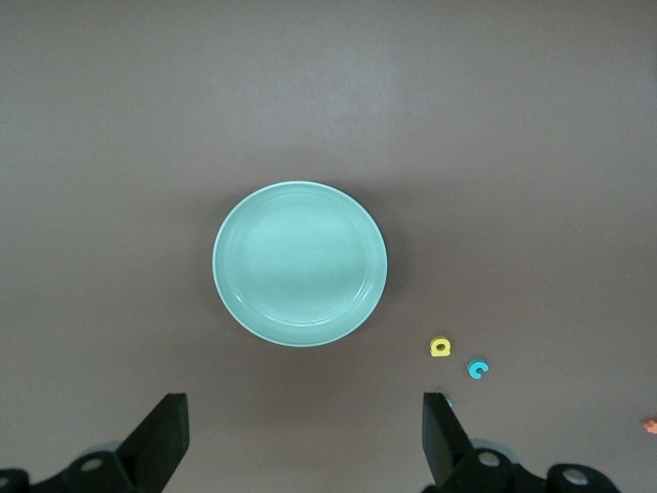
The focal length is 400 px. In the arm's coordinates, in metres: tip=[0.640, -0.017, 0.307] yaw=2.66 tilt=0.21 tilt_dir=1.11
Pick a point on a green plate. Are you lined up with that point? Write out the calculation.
Green plate: pixel (300, 264)
Where the gripper would land: (321, 225)
Offset right in the picture ~ -0.026 m
Offset up in the picture ~ -0.047 m
Picture right, in the arm's axes = (cos(yaw), sin(yaw)) = (cos(2.66), sin(2.66)) = (-0.886, 0.463)
Picture up, in the arm's axes = (-sin(yaw), cos(yaw)) = (-0.463, -0.886)
Move = offset right * picture right + offset up * picture up = -0.026 * (-0.886, 0.463) + (-0.047) * (-0.463, -0.886) = (0.045, 0.030) m
Goal = tip + move = (0.640, -0.017) + (0.045, 0.030) = (0.685, 0.013) m
Length of the move = sqrt(0.045**2 + 0.030**2) = 0.054 m
Lined up (within 0.02 m)? 0.054 >= 0.02, so no
